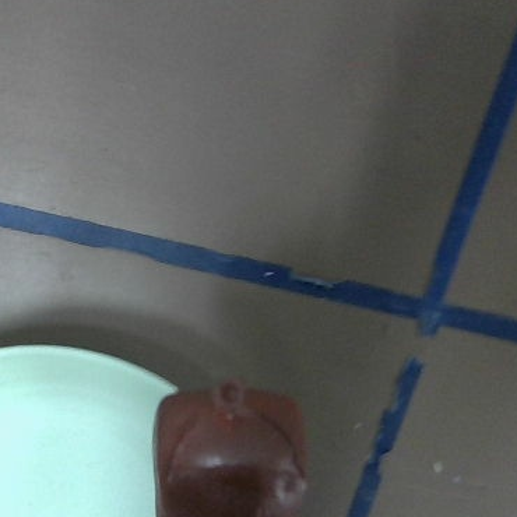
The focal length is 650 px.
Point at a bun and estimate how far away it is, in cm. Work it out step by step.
Location: (231, 460)
Endpoints: (157, 484), (306, 480)
Size in the image = sqrt((306 - 157)**2 + (484 - 480)**2) = 149 px
True size ~ 3.3 cm
Distance from the camera = focal length * true size / size in the image = 650 * 3.3 / 149 = 14.4 cm
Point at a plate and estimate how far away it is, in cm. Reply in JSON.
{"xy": [2, 510], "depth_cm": 31.2}
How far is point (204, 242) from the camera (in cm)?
27.5
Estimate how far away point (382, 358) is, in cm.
28.6
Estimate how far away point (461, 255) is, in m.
0.271
